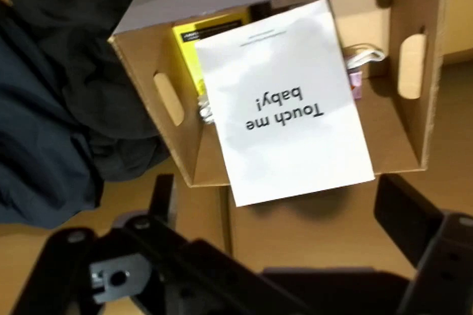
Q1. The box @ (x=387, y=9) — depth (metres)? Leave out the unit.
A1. 0.655

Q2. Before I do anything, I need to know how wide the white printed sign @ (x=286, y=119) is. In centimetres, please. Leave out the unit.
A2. 22.9

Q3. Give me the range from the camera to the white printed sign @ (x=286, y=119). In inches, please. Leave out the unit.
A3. 24.6

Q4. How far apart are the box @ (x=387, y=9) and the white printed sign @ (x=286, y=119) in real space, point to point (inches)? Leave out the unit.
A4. 10.7

